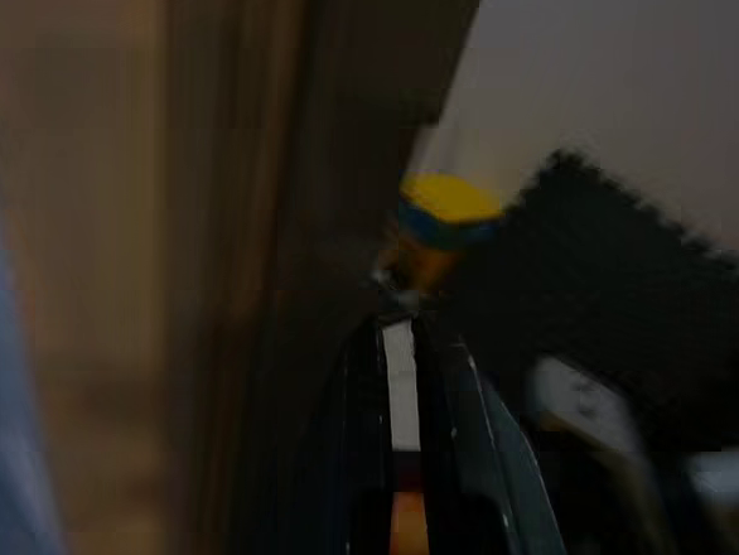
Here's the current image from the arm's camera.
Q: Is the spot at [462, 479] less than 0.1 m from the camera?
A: Yes
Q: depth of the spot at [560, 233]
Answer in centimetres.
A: 85.0 cm from the camera.
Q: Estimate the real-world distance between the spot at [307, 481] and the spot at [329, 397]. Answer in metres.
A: Best guess: 0.015 m.
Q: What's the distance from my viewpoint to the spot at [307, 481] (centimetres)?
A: 7.3 cm.
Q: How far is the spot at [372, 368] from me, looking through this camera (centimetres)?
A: About 8.6 cm from the camera.
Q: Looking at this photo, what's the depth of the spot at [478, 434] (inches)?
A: Estimated at 3.0 in.
